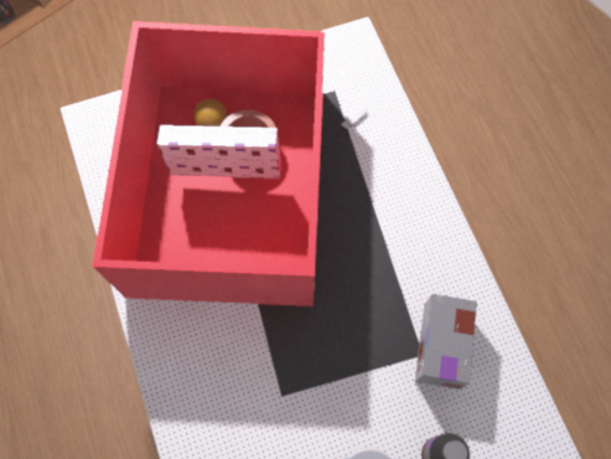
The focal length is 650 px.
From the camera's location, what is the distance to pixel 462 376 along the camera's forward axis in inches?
37.03

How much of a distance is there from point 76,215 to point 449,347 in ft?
4.644

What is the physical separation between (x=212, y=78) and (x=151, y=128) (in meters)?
0.137

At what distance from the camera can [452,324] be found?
96.8 centimetres

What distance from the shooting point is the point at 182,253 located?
42.57 inches

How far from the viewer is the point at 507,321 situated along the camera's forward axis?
3.417 ft

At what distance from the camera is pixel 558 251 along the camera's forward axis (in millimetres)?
1975

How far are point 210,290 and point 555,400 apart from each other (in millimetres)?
1249

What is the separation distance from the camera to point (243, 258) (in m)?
1.078

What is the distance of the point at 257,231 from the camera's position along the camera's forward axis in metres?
1.095

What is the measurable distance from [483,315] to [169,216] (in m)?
0.543

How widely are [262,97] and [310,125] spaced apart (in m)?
0.104

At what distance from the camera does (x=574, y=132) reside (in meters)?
2.120

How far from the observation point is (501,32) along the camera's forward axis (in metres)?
2.258

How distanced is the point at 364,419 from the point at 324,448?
0.075 meters

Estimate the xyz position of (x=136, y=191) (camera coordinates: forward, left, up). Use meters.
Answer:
(1.066, 0.270, 0.060)

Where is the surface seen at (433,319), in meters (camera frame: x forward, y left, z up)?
(0.971, -0.191, -0.134)

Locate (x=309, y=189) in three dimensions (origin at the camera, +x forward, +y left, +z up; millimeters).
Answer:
(1122, -7, 69)
